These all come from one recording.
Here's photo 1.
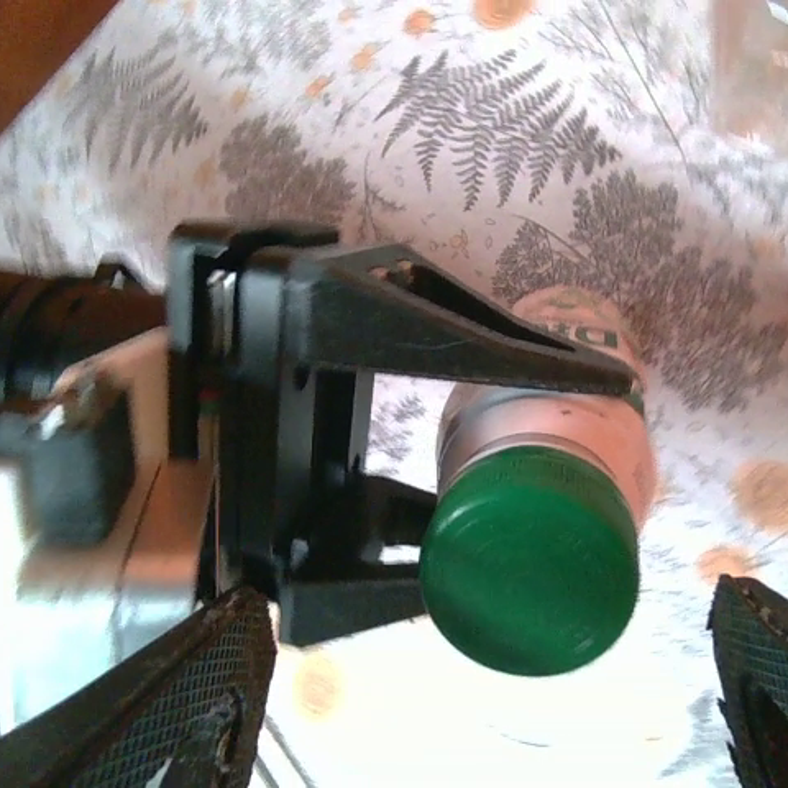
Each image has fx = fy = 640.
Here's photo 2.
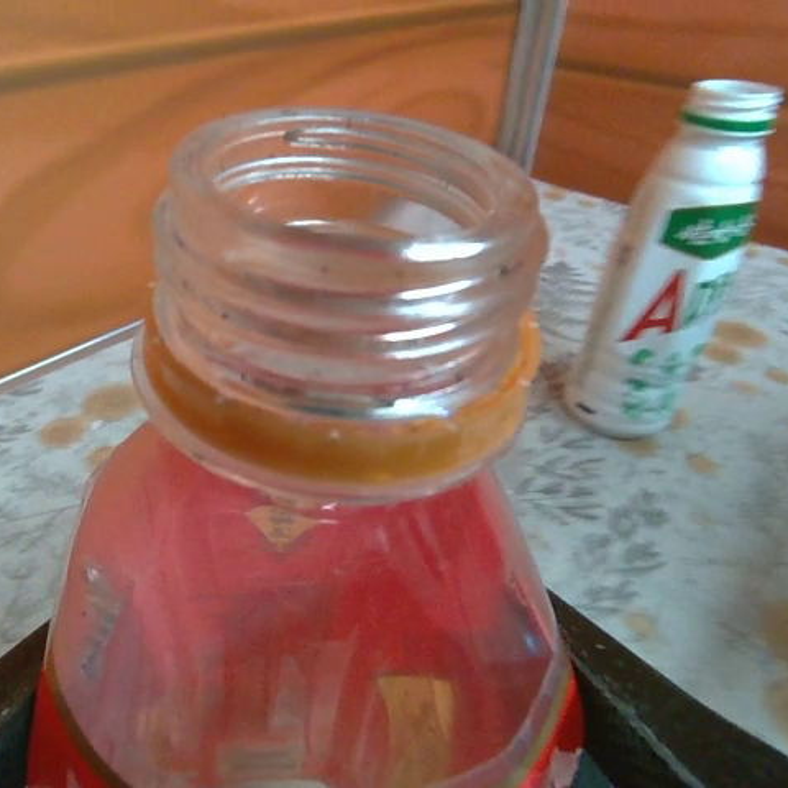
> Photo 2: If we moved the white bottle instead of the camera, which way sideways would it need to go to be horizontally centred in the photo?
left
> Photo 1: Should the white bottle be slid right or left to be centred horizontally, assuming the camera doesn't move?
left
